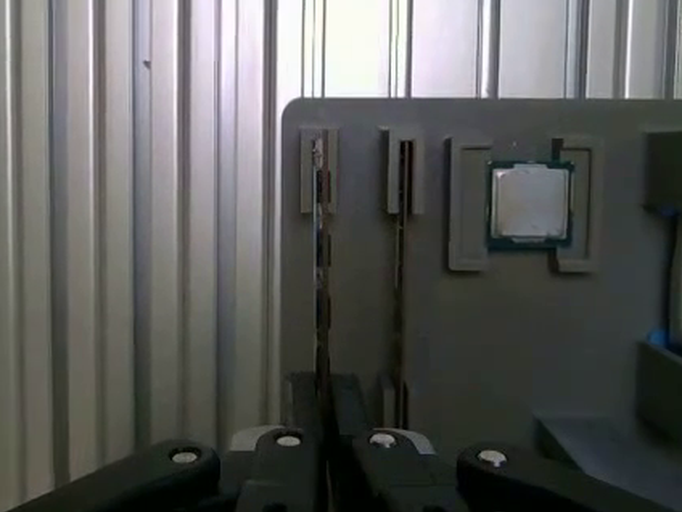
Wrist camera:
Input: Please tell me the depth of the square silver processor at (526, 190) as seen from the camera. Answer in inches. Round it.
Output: 11 inches
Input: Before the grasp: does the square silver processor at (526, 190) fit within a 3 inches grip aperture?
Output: Yes
